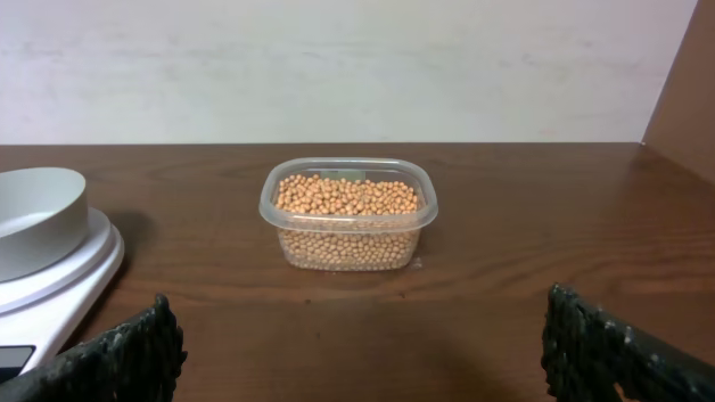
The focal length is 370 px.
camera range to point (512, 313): 12.3 inches
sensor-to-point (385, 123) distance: 23.5 inches
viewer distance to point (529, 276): 13.9 inches
